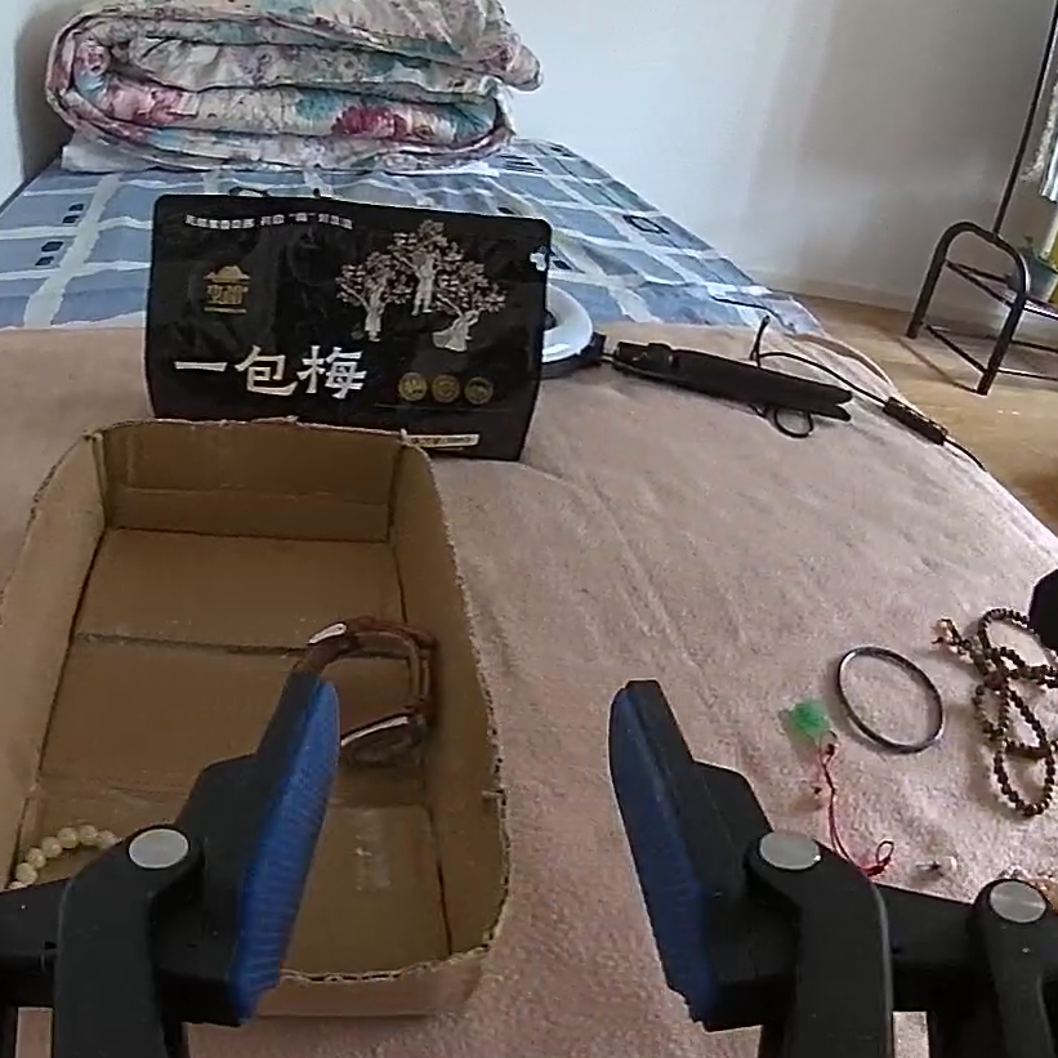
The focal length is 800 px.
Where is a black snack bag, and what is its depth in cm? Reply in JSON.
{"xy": [403, 320], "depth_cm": 46.2}
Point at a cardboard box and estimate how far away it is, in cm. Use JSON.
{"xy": [182, 563], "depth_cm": 37.4}
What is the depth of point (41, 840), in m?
0.235
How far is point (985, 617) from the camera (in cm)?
43.5
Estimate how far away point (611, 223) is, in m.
1.124
